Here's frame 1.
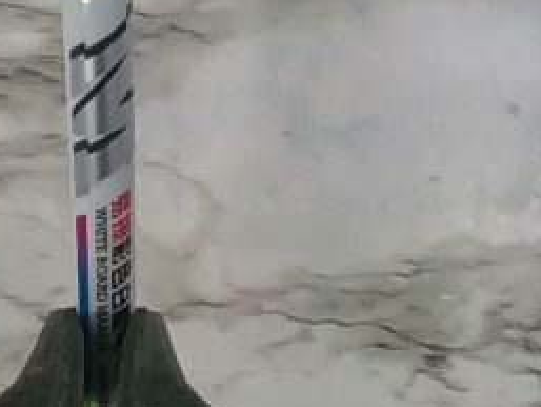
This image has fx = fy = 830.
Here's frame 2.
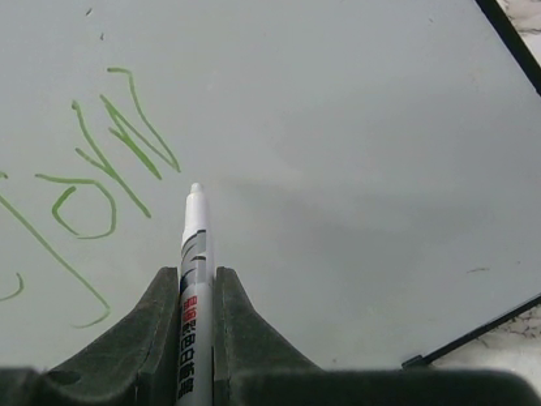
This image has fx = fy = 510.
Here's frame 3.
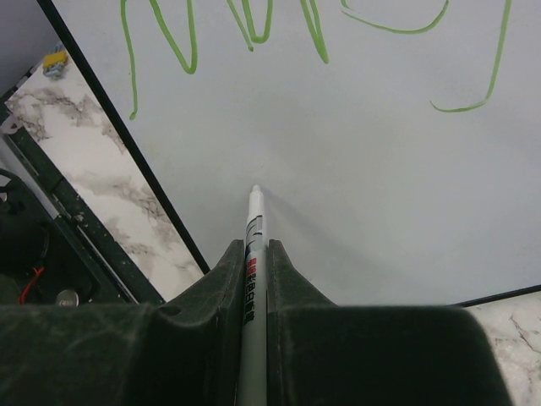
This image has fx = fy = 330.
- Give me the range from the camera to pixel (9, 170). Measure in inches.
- 17 in
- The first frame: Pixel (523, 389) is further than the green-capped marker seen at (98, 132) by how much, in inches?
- 4 in
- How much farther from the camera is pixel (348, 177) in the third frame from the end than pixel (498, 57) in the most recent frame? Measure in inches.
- 2 in
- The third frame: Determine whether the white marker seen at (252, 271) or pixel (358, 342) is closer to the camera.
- pixel (358, 342)
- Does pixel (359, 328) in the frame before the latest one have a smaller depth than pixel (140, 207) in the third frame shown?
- yes
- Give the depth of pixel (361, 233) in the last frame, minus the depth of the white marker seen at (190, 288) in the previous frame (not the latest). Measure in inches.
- 3 in
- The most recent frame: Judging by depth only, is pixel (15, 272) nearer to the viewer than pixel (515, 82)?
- no
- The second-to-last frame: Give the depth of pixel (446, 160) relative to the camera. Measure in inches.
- 10 in
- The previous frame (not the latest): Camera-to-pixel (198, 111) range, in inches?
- 9 in
